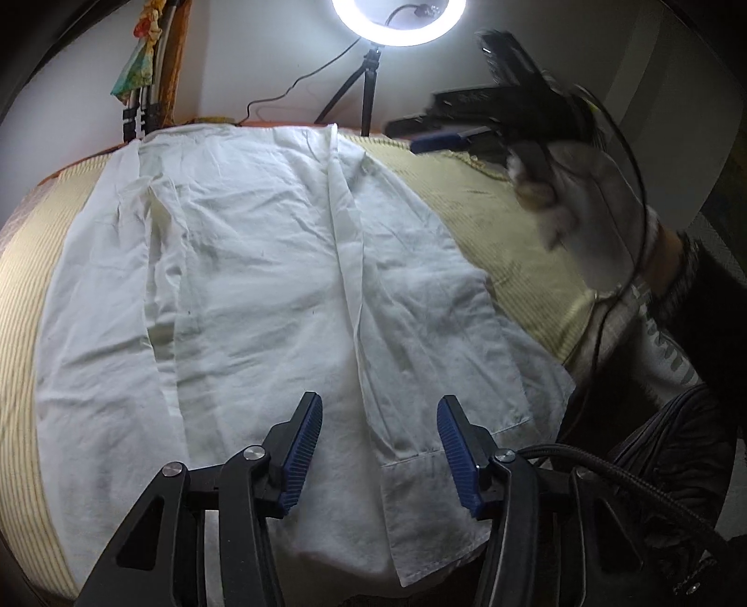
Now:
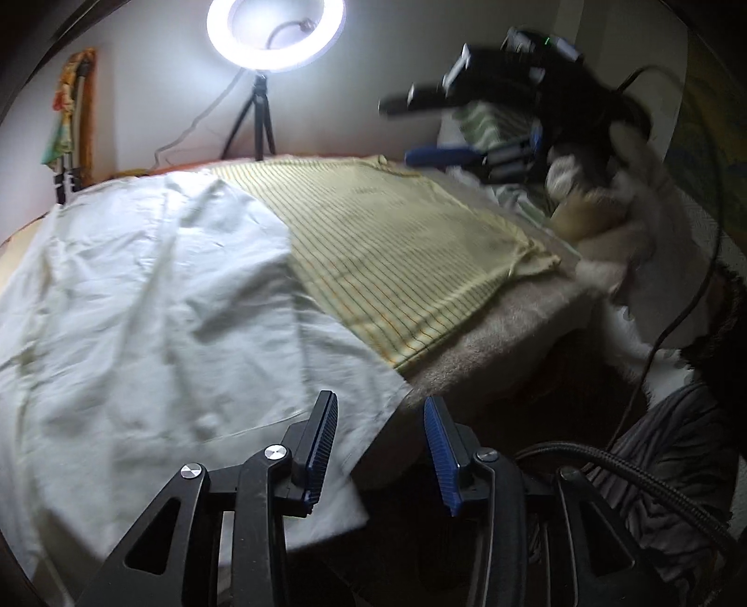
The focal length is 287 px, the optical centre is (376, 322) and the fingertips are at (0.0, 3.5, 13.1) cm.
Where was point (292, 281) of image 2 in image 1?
[488, 294]
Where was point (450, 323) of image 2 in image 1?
[576, 336]
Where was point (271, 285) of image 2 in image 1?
[476, 298]
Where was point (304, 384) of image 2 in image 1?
[525, 394]
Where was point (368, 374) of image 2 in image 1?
[551, 372]
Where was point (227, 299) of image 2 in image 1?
[444, 308]
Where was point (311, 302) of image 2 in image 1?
[504, 310]
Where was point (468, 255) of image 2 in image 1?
[567, 274]
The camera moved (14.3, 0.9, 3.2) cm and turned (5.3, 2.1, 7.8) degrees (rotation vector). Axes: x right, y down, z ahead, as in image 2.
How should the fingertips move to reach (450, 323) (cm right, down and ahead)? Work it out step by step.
Same point in image 1: (576, 336)
Lens distortion: too large to triangulate
Estimated depth ≈ 21.9 cm
Right of the camera ≈ 5.8 cm
Down from the camera ≈ 0.1 cm
From the fingertips = (right, down, depth) − fingertips = (5.8, 0.1, 21.9) − (0.0, 3.5, 13.1) = (5.8, -3.4, 8.8) cm
Is that point where the fingertips would close? no
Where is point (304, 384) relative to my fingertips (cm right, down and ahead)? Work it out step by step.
Same point in image 1: (525, 394)
Lens distortion: too large to triangulate
Estimated depth ≈ 15.3 cm
Right of the camera ≈ -4.0 cm
Down from the camera ≈ 3.5 cm
From the fingertips = (right, down, depth) − fingertips = (-4.0, 3.5, 15.3) − (0.0, 3.5, 13.1) = (-4.0, 0.0, 2.2) cm
Is that point where the fingertips would close? no
